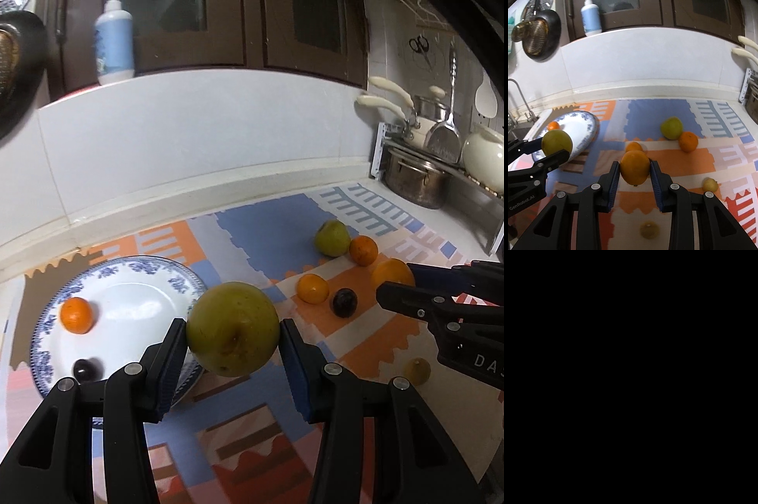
[request] Depth estimate for the large green-yellow apple at 233,329, please. A rough figure will do.
[reply] Around 9 cm
[request] distance from camera to the dark plum at 87,369? A rough figure will do.
[reply] Around 15 cm
[request] I'm wondering how far the dark plum at 87,369 is from the large green-yellow apple at 233,329. A rough figure will do.
[reply] Around 16 cm
[request] Let me know the depth of the blue-patterned plate at 142,272. A rough figure will do.
[reply] Around 27 cm
